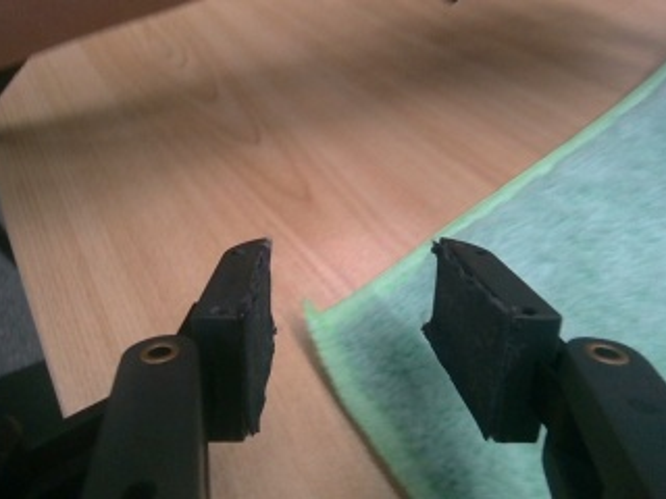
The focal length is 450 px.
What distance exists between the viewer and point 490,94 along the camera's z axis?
19.3 centimetres

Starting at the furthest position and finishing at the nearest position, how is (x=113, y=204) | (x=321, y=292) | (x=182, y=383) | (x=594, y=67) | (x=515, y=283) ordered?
(x=594, y=67)
(x=113, y=204)
(x=321, y=292)
(x=515, y=283)
(x=182, y=383)

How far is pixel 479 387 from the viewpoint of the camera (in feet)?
0.266

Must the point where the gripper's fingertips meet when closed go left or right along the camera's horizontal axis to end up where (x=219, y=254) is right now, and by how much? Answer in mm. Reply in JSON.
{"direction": "left", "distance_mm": 43}

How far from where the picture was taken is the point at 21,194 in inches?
7.04

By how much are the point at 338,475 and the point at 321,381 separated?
0.024 metres

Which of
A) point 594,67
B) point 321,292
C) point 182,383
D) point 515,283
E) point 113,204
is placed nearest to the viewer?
point 182,383

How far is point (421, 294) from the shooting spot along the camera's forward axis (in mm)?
139

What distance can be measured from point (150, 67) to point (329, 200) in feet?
0.445

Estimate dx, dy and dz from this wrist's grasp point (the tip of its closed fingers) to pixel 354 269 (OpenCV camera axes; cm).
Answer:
(0.2, 0.0, 3.3)

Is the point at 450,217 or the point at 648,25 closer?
the point at 450,217

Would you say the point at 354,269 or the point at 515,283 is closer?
the point at 515,283

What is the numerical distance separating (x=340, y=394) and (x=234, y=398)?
0.055 metres

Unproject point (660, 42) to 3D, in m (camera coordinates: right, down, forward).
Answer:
(0.146, -0.092, 0.206)

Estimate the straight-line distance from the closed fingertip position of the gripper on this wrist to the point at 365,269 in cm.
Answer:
3.3

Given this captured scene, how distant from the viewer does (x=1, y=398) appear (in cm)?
23.6

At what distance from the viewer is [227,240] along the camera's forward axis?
15.7 cm

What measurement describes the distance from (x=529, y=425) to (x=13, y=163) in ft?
0.714

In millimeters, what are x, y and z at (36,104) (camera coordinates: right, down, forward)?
(-146, -72, 216)

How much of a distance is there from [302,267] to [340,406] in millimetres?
47

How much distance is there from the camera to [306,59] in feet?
0.723

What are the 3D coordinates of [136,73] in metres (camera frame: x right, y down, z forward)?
(-0.100, -0.090, 0.226)

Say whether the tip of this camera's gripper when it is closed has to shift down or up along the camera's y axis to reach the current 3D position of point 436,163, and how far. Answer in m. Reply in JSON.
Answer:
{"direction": "up", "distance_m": 0.039}

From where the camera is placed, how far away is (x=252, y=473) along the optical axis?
0.112 m

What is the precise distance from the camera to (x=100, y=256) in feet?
0.512

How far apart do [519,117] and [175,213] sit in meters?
0.140

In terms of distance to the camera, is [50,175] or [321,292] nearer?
[321,292]
